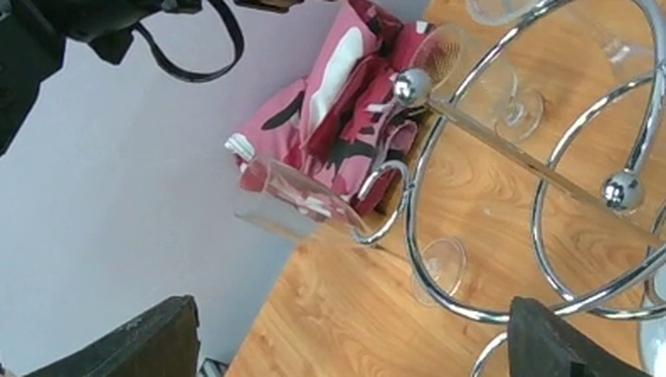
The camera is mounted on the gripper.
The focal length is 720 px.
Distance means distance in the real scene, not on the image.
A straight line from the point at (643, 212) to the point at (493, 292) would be 6 inches long.
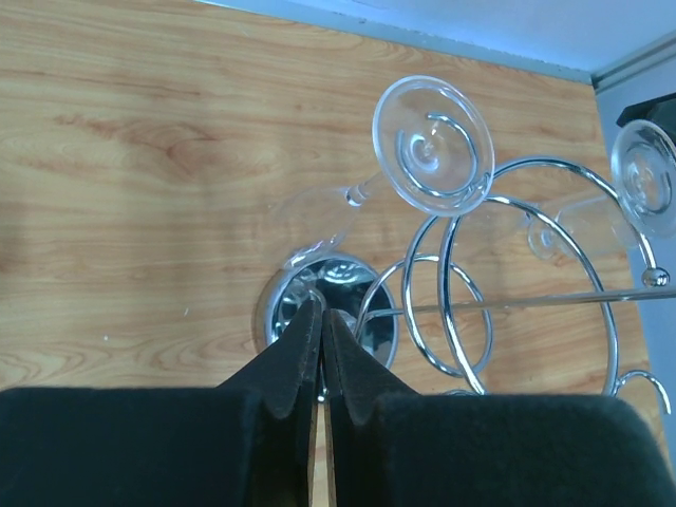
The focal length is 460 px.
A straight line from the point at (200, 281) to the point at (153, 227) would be 2 inches long.
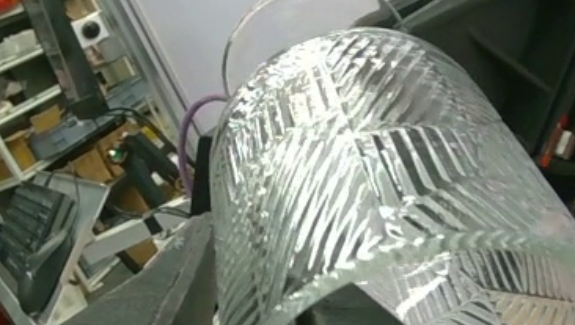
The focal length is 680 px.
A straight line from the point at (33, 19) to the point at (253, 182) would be 34 inches long.
